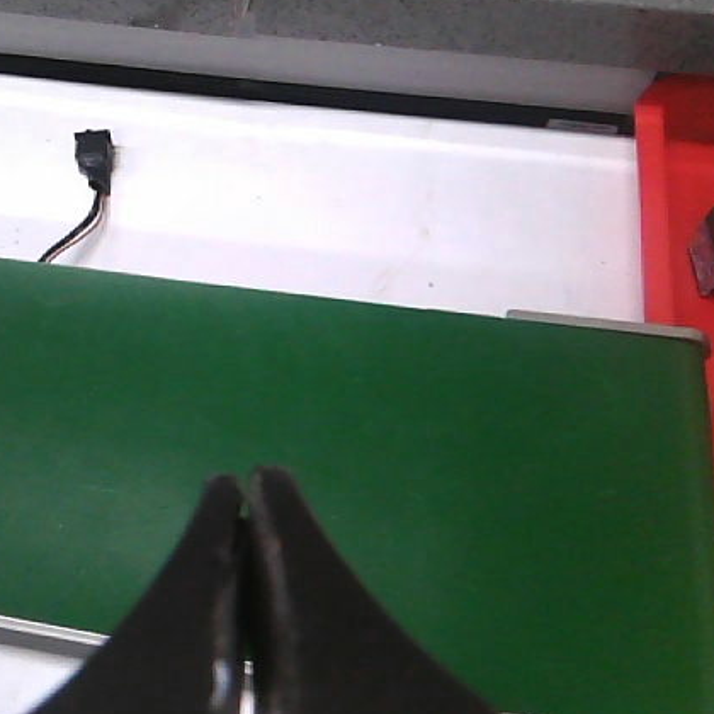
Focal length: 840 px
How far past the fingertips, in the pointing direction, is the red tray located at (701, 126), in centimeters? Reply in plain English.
Projected onto the approach axis, the distance from the fingertips to the red tray located at (701, 126) comes to 36.5 cm.

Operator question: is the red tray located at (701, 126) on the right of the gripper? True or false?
True.

